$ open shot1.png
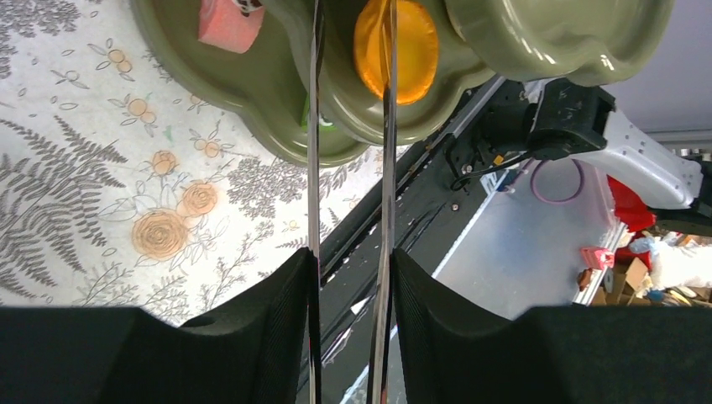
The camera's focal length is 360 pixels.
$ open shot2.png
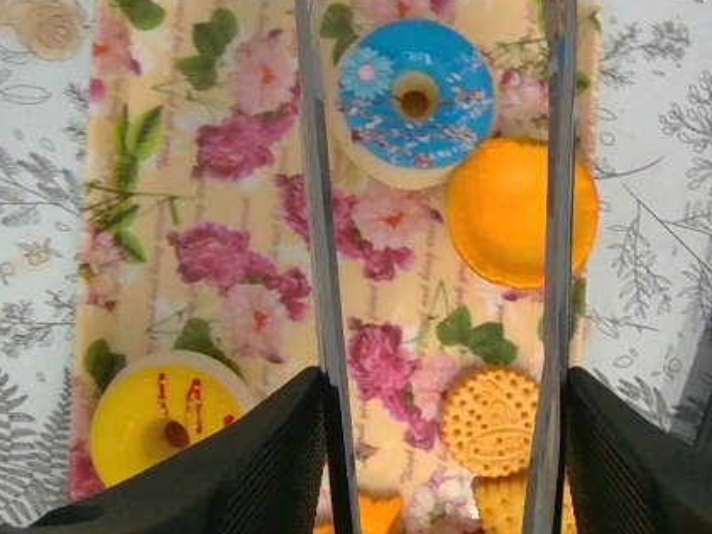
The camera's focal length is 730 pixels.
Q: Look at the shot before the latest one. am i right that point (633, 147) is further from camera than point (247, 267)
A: yes
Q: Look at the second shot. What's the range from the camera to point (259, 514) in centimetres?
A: 9.4 cm
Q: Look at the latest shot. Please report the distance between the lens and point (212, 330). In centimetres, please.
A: 32.8 cm
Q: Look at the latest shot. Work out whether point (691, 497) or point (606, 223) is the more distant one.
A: point (606, 223)
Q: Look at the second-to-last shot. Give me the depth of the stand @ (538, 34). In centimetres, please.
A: 13.1 cm
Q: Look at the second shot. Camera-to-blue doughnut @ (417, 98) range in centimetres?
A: 29.3 cm
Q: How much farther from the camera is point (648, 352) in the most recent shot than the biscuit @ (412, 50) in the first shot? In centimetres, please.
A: 8.8 cm
